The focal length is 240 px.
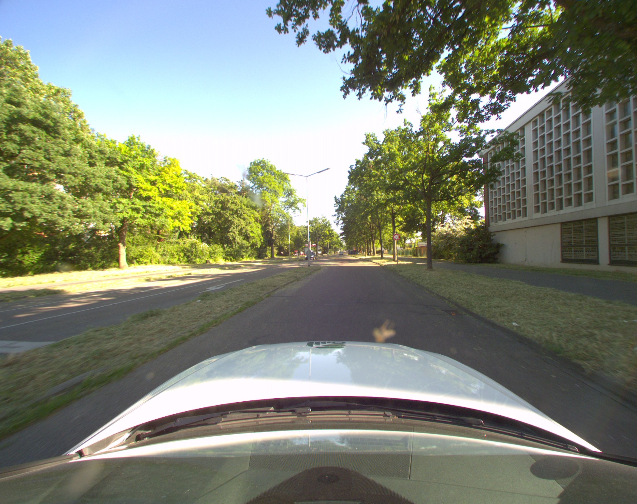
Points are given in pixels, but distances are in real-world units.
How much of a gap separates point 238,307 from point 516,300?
6973 mm

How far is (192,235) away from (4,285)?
29.3m

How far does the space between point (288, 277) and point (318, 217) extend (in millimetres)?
66733

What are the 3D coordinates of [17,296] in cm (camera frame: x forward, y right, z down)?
(1033, -1325, 196)

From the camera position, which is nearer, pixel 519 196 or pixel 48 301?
pixel 48 301

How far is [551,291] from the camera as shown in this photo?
6.47 metres

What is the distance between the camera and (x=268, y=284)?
10.2 meters

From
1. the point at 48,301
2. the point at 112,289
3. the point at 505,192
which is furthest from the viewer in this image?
the point at 505,192

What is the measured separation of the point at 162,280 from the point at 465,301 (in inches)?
714

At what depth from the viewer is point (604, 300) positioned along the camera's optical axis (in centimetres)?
552

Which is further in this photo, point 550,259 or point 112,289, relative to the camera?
point 550,259

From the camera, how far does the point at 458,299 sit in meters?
6.72

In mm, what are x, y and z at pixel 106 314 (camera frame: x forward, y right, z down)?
(6466, -5867, 1708)

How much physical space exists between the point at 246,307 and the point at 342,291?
3.72m

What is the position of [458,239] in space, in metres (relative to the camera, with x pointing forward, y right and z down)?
(21.54, 12.21, -0.95)

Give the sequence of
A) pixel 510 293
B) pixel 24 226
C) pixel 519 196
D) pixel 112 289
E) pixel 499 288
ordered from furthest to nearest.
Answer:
pixel 519 196, pixel 24 226, pixel 112 289, pixel 499 288, pixel 510 293

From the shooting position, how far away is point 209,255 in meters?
37.8

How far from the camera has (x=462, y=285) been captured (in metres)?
8.40

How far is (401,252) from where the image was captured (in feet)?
198

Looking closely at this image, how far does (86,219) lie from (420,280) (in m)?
23.0

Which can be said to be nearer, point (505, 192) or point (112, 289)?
point (112, 289)

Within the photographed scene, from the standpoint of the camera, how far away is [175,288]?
11311mm

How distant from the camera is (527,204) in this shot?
1643cm
